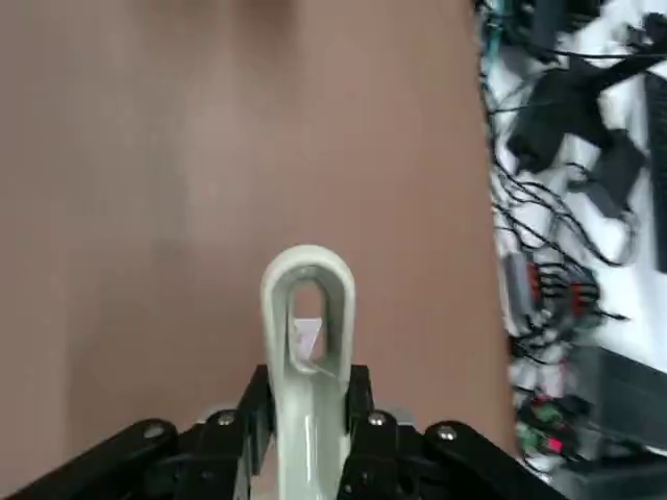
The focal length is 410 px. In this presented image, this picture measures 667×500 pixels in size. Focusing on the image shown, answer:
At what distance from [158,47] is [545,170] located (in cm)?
58.8

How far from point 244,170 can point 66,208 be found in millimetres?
177

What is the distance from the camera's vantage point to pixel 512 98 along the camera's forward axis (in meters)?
0.65

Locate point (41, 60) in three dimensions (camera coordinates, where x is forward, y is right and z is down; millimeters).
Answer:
(387, -283, -188)

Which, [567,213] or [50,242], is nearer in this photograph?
[50,242]

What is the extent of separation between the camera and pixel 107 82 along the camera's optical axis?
0.41 m

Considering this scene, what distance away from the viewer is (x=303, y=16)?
0.52m

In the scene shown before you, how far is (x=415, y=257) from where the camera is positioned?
530mm

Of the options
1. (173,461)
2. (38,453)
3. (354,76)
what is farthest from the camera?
(354,76)

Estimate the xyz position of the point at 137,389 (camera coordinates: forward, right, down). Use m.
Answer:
(0.378, -0.187, 0.126)

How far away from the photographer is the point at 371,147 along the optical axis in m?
0.53

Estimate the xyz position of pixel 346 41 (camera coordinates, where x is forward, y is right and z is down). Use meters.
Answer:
(0.538, 0.015, -0.288)

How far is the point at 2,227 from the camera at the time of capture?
0.35 metres

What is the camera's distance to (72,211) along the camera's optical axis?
378 mm

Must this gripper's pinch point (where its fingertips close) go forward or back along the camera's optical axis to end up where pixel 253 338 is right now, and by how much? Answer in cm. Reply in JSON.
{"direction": "forward", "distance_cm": 27.3}

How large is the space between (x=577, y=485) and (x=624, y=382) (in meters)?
0.16

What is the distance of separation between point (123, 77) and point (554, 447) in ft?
2.33

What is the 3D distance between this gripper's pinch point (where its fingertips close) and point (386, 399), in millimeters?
355

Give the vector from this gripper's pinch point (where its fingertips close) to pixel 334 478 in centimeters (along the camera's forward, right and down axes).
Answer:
(-1.4, 0.8, 2.8)

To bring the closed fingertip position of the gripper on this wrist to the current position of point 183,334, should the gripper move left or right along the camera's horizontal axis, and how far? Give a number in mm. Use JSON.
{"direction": "left", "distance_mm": 143}

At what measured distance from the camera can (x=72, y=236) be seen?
37.5cm

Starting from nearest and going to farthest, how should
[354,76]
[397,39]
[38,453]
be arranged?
[38,453] → [354,76] → [397,39]

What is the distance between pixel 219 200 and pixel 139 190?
0.260 feet

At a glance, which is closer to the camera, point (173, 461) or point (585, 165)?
point (173, 461)

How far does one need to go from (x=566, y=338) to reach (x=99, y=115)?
0.68 meters

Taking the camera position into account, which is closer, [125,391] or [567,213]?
[125,391]

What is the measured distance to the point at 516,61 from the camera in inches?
26.46
